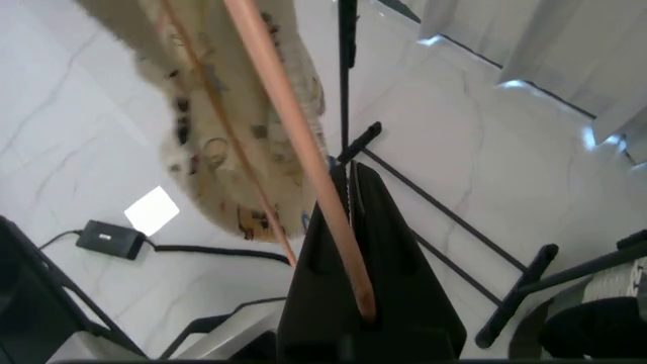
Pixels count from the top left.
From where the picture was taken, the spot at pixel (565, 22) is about forty-four inches away.
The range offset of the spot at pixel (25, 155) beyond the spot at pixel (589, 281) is twenty-five inches.
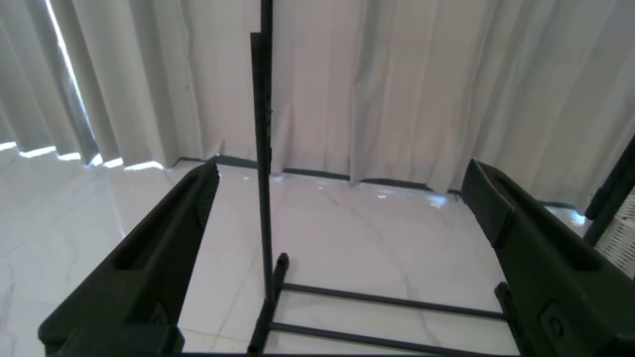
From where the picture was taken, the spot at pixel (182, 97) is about fifty-nine inches away.
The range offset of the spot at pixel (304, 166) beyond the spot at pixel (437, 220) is ten inches.
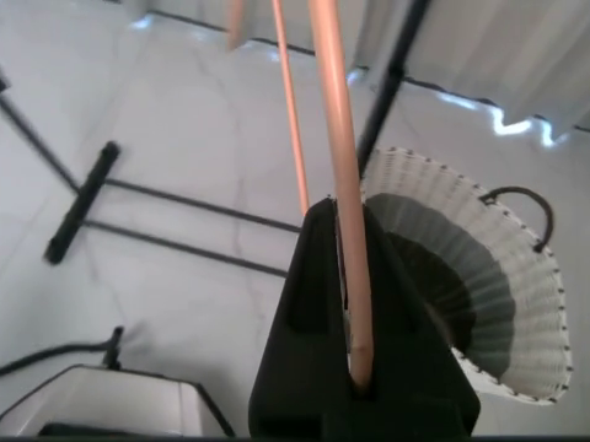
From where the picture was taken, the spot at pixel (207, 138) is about fifty-one inches away.
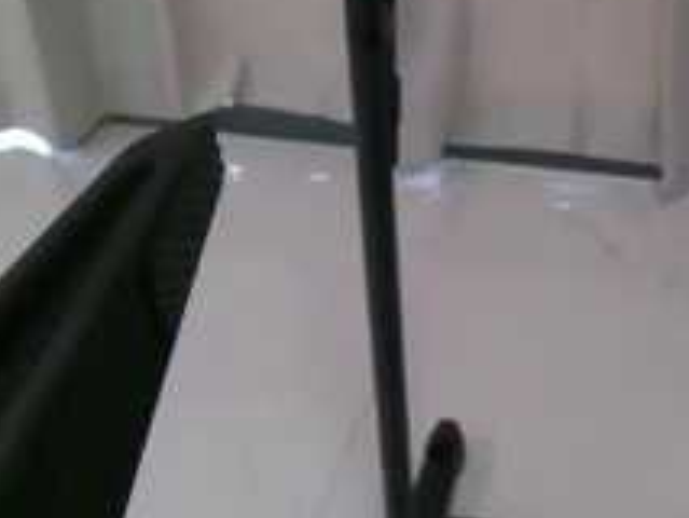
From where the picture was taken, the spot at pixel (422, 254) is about fifty-five inches away.
